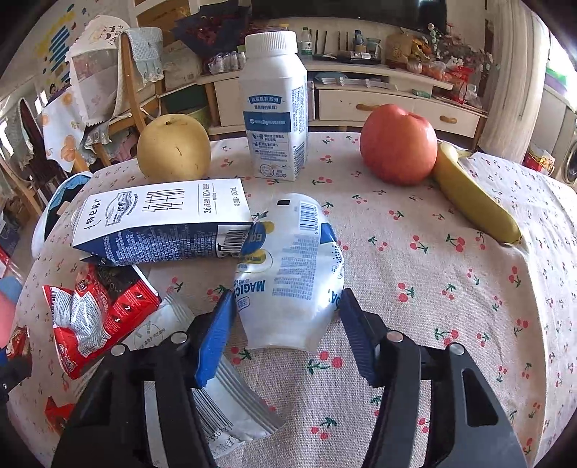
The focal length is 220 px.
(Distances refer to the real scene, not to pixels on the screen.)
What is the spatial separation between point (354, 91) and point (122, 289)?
121.6 cm

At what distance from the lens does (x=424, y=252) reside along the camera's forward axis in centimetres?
13.9

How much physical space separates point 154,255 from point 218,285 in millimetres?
47

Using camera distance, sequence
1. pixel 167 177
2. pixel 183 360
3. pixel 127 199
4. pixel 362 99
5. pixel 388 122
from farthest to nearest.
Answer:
pixel 362 99 → pixel 167 177 → pixel 388 122 → pixel 127 199 → pixel 183 360

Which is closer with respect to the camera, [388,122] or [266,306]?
[266,306]

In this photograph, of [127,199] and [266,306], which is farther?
[127,199]

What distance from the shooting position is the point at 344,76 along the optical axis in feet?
3.024

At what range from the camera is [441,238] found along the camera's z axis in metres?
0.144

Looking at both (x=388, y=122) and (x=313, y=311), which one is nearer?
(x=313, y=311)

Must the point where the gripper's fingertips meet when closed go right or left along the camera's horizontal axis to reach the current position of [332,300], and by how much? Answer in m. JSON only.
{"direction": "right", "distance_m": 0.020}

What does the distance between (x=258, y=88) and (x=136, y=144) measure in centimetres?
180.0

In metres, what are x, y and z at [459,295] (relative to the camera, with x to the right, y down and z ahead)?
(0.115, 0.038, 0.114)

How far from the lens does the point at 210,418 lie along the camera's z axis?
0.070 m

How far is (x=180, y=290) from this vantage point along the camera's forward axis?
0.136 m

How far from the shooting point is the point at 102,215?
108 mm

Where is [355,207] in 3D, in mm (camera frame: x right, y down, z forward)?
(52, -24, 171)

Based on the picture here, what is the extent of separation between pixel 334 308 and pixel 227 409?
7.4 cm

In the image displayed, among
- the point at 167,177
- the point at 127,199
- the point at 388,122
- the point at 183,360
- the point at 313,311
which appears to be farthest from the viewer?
the point at 167,177

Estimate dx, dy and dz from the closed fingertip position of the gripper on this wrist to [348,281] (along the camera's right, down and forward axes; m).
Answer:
(0.035, -0.010, 0.003)

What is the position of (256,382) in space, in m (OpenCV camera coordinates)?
(-0.018, 0.076, 0.098)

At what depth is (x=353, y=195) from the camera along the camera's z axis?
18.1cm

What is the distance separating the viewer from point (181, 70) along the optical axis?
918 millimetres

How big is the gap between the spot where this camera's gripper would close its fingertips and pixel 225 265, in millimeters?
52

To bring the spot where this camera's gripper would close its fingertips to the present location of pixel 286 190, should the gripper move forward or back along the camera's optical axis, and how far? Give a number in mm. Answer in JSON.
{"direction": "forward", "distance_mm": 62}

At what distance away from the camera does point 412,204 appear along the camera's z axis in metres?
0.169

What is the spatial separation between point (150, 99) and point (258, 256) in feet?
4.733
